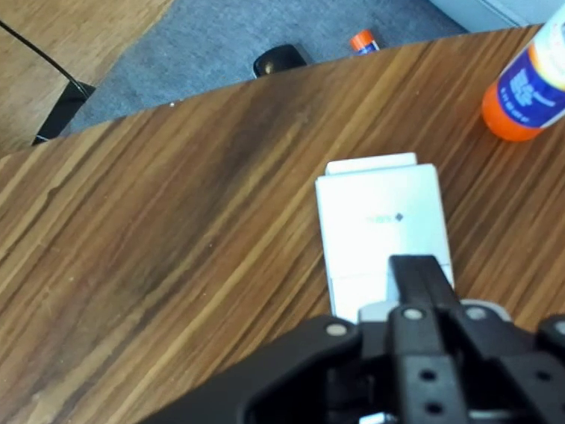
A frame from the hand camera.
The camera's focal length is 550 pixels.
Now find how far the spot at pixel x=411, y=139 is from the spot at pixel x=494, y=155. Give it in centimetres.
3.3 centimetres
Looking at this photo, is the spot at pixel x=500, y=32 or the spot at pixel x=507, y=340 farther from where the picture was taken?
the spot at pixel x=500, y=32
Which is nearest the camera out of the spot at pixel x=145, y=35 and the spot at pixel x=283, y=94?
the spot at pixel x=283, y=94
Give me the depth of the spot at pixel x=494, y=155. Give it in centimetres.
21.0 centimetres
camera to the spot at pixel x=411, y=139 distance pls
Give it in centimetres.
21.2 centimetres
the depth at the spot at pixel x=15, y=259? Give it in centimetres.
20.6 centimetres
